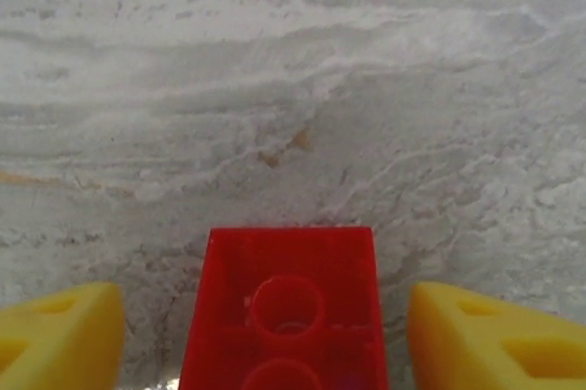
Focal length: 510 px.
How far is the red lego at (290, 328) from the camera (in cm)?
8.6
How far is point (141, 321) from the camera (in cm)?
10.5
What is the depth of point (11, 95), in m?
0.10
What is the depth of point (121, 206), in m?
0.10
